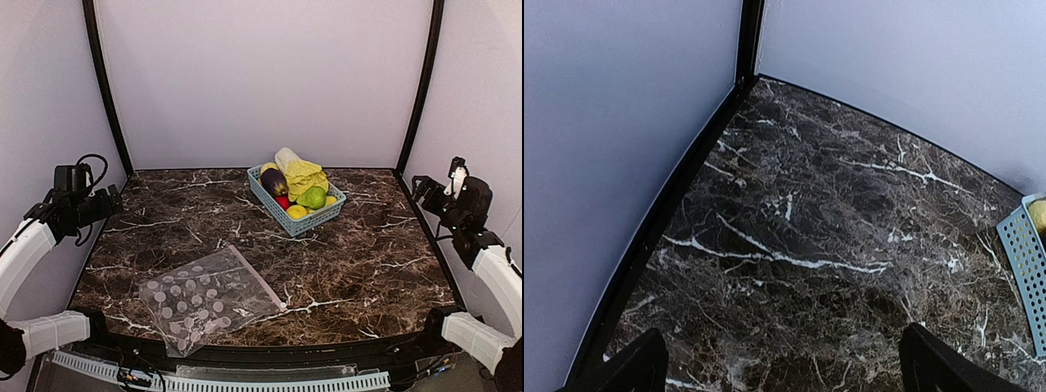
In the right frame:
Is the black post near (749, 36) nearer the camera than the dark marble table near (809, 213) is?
No.

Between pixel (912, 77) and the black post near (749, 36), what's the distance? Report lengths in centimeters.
30.2

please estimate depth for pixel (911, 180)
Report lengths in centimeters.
42.8

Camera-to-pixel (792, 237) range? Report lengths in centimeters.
34.2

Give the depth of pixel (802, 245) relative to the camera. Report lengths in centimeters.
33.9

